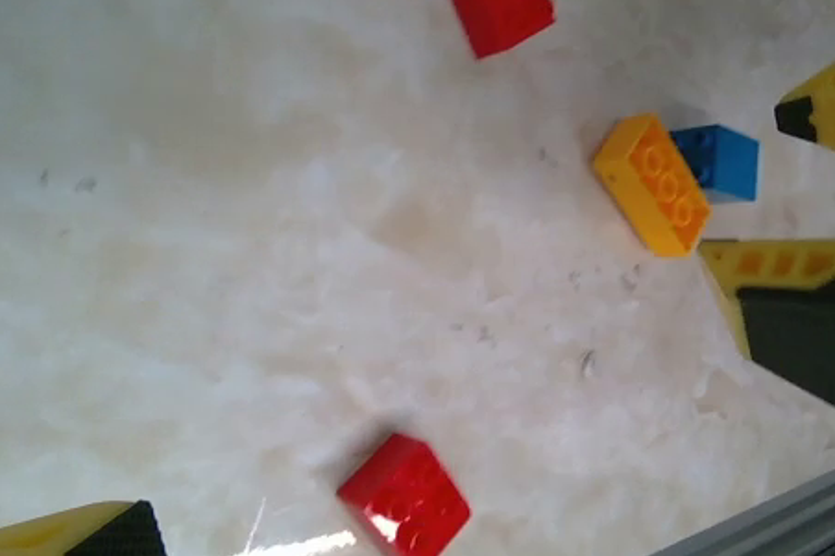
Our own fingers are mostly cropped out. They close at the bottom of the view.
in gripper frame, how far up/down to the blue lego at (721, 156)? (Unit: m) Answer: 0.028 m down
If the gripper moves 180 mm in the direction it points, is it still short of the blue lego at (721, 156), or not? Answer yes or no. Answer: yes
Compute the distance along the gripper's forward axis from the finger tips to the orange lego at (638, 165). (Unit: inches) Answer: around 9.6 in
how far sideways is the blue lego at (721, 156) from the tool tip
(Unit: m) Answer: 0.103 m to the right
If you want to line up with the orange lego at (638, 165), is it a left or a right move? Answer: right
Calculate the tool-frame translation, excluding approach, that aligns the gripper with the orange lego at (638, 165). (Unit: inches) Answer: 2.3 in to the right, then 1.0 in down
